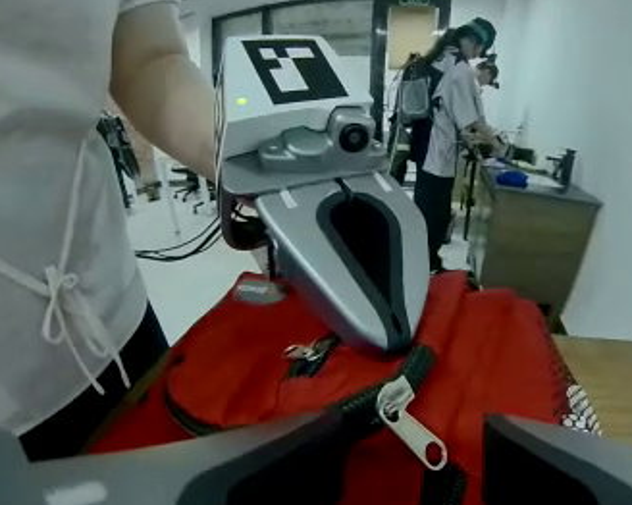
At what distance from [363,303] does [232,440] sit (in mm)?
76

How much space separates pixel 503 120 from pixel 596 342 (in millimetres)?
3350

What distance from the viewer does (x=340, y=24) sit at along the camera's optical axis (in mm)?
3445

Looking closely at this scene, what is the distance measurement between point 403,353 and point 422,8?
13.858 ft

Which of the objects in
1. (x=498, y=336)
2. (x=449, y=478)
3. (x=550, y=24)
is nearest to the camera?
(x=449, y=478)

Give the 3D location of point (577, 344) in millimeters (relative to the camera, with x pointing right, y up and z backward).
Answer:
(321, -116, -256)

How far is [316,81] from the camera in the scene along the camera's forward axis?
0.16 m

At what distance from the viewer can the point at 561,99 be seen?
4.014 ft

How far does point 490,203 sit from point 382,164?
1190 mm

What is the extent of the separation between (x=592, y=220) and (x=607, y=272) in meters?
0.26

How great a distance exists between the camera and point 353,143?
0.17 metres

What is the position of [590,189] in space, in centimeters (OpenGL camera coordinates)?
(117.8, 31.8, -90.4)

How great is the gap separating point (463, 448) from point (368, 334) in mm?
68

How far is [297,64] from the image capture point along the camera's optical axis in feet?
0.54

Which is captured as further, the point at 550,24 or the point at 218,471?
the point at 550,24

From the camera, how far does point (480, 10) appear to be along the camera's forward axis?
2462 millimetres

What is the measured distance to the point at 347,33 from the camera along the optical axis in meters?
3.47

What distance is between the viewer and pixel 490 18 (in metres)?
2.44

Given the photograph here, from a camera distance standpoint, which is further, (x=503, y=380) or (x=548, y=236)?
(x=548, y=236)

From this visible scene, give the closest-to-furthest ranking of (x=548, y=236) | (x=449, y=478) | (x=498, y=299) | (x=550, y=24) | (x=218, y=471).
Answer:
(x=218, y=471)
(x=449, y=478)
(x=498, y=299)
(x=548, y=236)
(x=550, y=24)

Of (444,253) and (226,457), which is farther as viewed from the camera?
(444,253)

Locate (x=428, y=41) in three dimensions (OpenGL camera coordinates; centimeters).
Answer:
(118.7, 263.2, -299.7)

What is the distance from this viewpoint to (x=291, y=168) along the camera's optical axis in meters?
0.16
